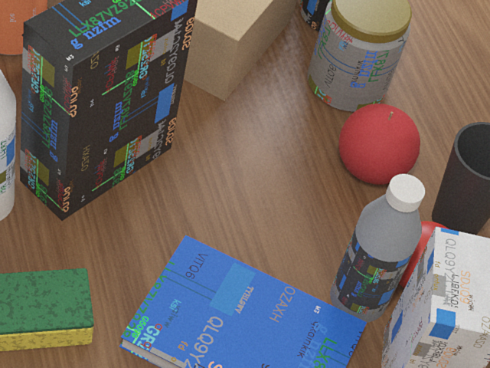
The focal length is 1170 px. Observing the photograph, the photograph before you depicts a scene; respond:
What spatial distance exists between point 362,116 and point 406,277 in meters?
0.173

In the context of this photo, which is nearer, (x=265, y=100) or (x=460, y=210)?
(x=460, y=210)

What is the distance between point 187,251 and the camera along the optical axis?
1.079 meters

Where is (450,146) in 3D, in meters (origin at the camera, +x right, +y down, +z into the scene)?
(0.218, -0.039, 1.238)

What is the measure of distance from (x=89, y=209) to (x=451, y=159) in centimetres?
34.5

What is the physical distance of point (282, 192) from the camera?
1.163 meters

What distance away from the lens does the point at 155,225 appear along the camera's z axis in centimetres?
111.2

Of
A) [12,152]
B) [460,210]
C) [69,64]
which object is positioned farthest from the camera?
[460,210]

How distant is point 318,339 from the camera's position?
104.4cm

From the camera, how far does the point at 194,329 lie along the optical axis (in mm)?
1029

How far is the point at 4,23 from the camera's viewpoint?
1.173m

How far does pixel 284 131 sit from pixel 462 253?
0.322 metres

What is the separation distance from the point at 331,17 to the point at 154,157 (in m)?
0.228

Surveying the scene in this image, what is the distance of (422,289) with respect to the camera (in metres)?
0.953

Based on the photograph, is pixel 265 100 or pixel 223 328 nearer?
pixel 223 328

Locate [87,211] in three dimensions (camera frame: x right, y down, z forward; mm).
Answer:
(-149, 27, 1109)

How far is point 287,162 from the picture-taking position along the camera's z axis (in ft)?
3.897
